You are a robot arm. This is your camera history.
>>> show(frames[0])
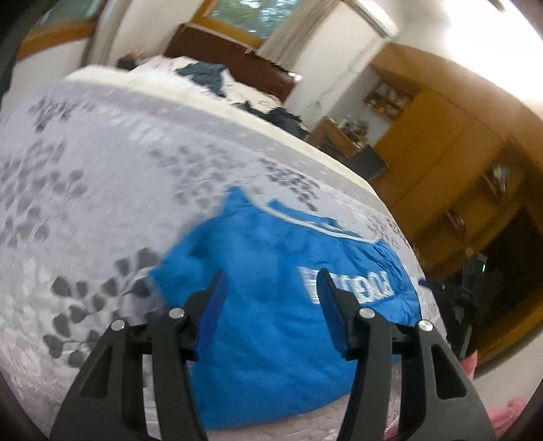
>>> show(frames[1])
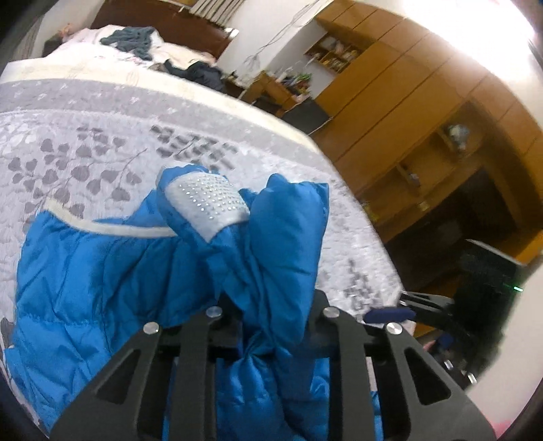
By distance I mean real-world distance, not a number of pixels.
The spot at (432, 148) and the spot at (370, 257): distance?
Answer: 1615 millimeters
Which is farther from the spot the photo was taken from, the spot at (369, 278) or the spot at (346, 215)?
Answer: the spot at (346, 215)
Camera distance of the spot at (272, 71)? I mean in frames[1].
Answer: 2570 millimeters
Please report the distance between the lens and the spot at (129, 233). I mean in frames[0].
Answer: 218 millimeters
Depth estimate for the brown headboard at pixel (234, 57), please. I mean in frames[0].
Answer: 2007 millimeters
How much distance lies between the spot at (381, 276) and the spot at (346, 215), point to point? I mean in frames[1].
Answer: 234 millimeters
